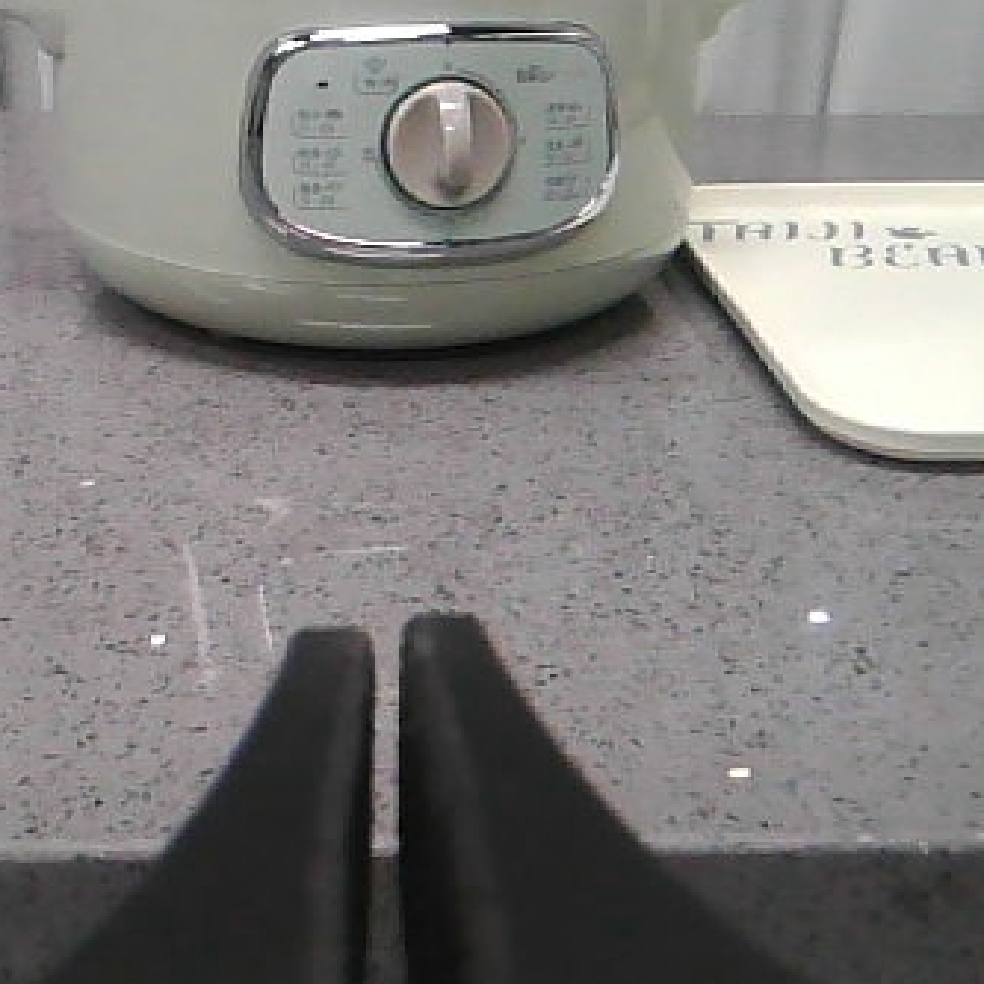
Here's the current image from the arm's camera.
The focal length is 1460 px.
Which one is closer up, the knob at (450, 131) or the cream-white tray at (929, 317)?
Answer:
knob
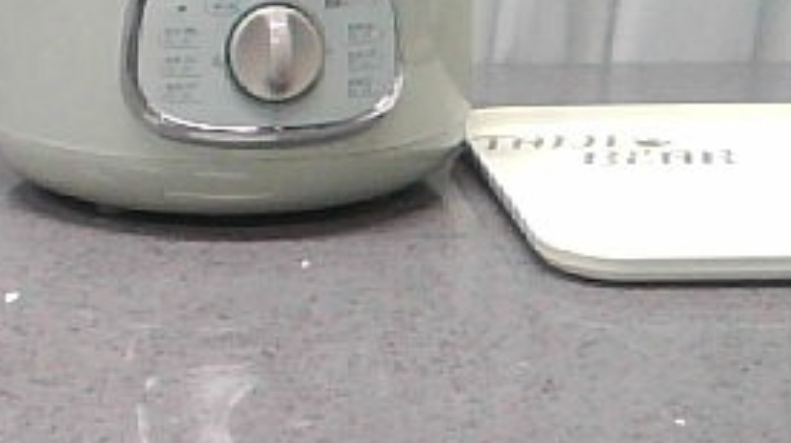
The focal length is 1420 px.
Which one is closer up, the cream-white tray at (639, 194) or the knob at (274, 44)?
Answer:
knob
